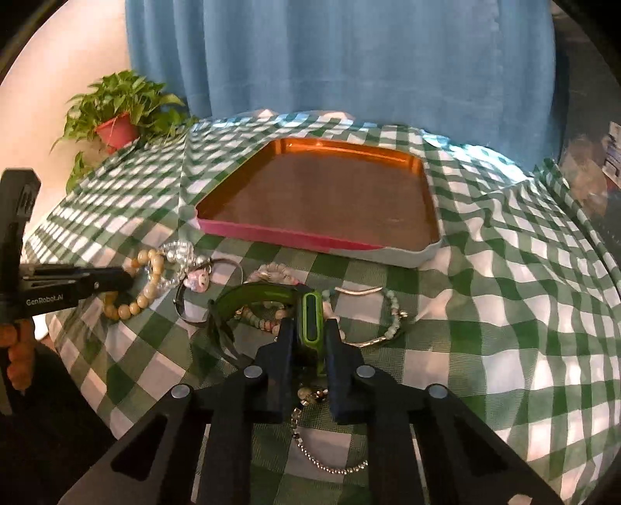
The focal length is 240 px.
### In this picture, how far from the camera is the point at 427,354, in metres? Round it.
0.13 m.

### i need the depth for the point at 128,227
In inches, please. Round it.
10 in.

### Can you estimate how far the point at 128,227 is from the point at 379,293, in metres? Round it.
0.30 m.

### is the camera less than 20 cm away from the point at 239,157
No.

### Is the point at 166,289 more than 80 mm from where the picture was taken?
Yes.

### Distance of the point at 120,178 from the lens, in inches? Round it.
15 in.

